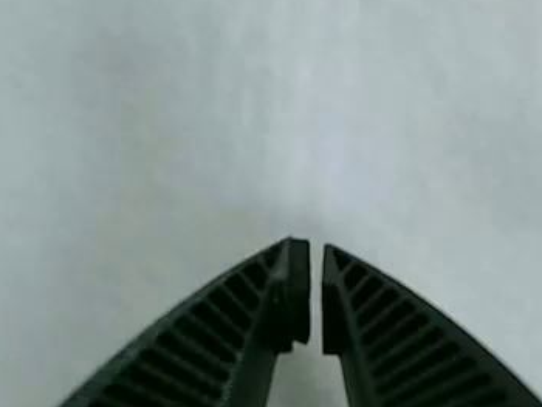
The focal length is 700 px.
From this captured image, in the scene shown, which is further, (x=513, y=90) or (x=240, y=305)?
(x=513, y=90)

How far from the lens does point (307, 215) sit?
0.156 metres

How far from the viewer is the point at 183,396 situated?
9.6 cm

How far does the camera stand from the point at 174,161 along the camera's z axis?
0.566 feet

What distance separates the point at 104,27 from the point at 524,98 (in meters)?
0.110

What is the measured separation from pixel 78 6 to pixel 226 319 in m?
0.116

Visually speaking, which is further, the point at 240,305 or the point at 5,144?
the point at 5,144

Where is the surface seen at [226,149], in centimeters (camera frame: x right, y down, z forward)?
(-1.0, -1.3, 16.7)

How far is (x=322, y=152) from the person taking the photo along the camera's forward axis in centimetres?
15.7

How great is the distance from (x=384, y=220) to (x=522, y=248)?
0.029m

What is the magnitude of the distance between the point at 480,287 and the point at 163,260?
0.074 m

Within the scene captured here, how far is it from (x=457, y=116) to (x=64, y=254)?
10.2 centimetres

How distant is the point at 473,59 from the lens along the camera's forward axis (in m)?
0.145

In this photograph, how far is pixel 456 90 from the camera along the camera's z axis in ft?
0.479

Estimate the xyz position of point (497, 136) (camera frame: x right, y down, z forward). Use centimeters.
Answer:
(4.7, -1.4, 14.1)

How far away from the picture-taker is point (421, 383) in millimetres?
93

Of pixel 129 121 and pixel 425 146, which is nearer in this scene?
pixel 425 146

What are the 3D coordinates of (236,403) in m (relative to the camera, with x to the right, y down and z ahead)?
(-0.005, 0.027, 0.099)

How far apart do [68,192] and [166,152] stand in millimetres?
29

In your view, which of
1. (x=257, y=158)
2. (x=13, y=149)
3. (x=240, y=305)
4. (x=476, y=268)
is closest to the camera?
(x=240, y=305)

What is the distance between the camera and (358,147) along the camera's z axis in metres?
0.153

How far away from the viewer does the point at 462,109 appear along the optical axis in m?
0.145

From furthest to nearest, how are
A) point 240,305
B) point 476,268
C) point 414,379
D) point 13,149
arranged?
point 13,149 → point 476,268 → point 240,305 → point 414,379
